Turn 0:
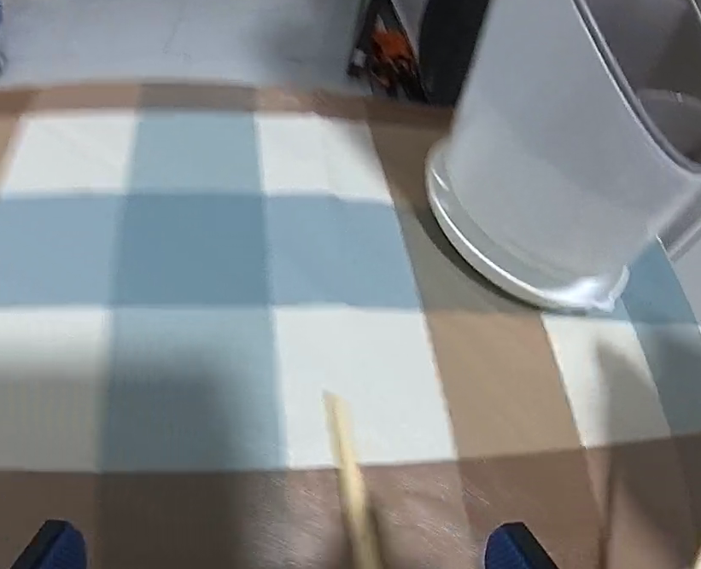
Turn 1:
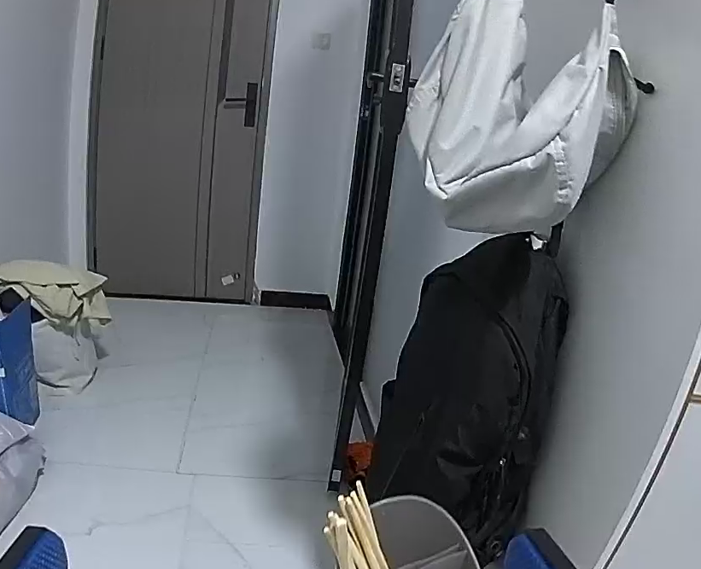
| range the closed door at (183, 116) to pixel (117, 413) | 1.501 m |
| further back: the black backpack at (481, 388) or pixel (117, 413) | pixel (117, 413) |
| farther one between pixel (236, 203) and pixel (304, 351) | pixel (236, 203) |
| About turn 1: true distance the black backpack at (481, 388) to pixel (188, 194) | 2.185 m |
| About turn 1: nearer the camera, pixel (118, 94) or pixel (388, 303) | pixel (388, 303) |
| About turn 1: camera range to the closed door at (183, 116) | 2.344 m |
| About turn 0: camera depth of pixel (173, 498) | 0.148 m |
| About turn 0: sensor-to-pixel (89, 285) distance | 0.185 m |
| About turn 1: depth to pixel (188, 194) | 2.453 m |
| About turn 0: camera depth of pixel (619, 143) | 0.159 m |
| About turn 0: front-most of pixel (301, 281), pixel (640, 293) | pixel (301, 281) |
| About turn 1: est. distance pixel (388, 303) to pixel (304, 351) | 0.778 m |
